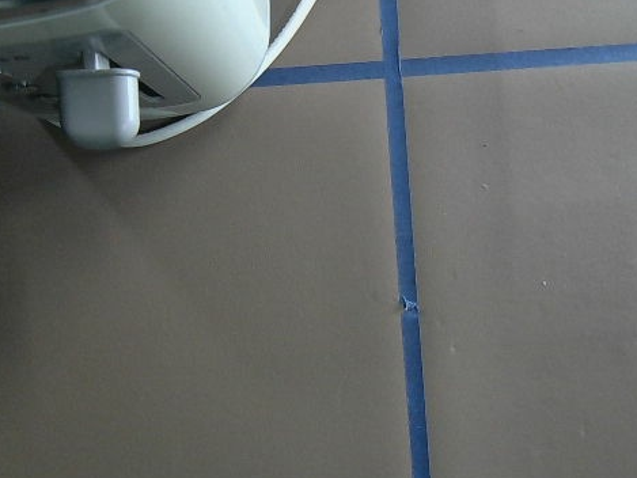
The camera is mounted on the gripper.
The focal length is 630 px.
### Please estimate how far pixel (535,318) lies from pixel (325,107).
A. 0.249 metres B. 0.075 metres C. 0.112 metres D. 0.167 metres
D.

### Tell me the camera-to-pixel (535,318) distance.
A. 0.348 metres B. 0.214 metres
A.

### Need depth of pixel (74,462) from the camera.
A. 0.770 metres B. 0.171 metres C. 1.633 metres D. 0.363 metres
D.

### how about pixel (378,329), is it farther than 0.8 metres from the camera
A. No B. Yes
A.

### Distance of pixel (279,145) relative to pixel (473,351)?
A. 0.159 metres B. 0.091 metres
A.

